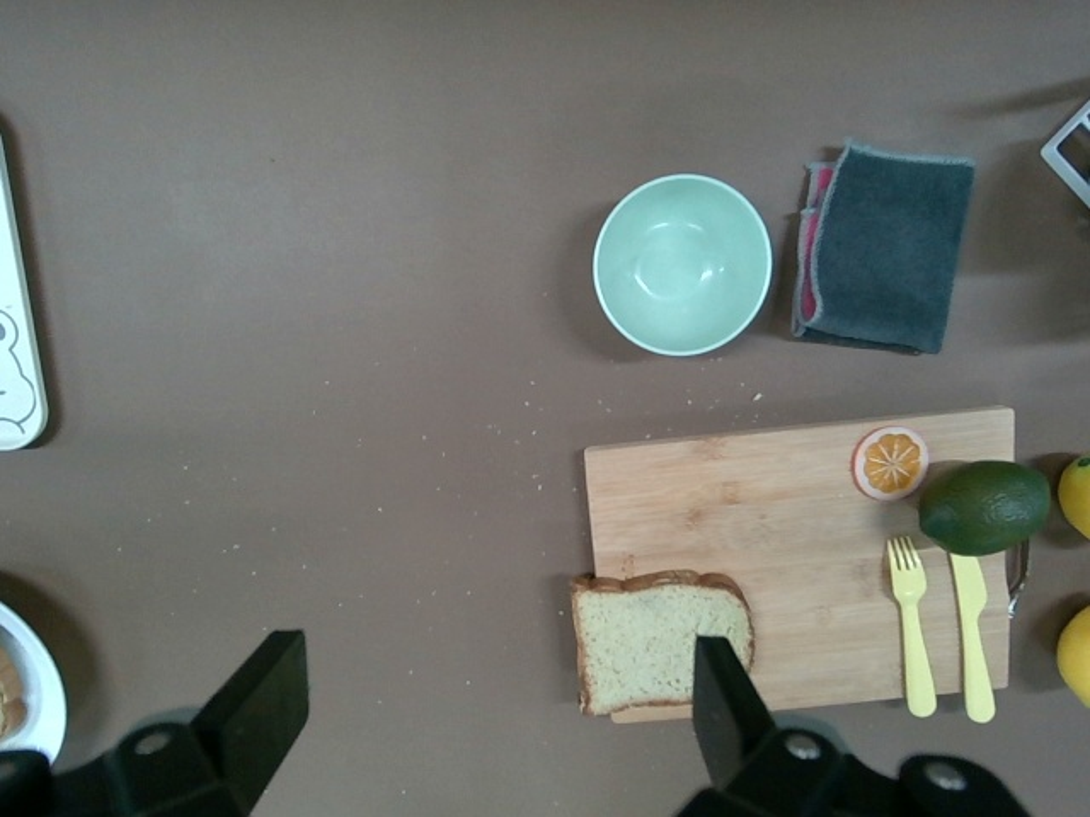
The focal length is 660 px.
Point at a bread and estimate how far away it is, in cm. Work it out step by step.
Pixel: (637, 625)
Edge pixels: (578, 646), (753, 632)
Apparent size = √((753 − 578)² + (646 − 632)²) = 176 px
Actual size ≈ 13.8 cm
Distance from the camera = focal length × actual size / apparent size = 660 × 13.8 / 176 = 51.8 cm
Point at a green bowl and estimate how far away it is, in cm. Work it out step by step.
Pixel: (683, 251)
Edge pixels: (682, 176), (682, 354)
Apparent size = 354 − 176 = 178 px
Actual size ≈ 12.1 cm
Distance from the camera = focal length × actual size / apparent size = 660 × 12.1 / 178 = 44.9 cm
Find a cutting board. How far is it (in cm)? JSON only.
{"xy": [762, 509], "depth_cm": 51.5}
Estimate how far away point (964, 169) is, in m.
0.465
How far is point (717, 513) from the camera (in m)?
0.517
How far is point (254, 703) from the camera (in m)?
0.123
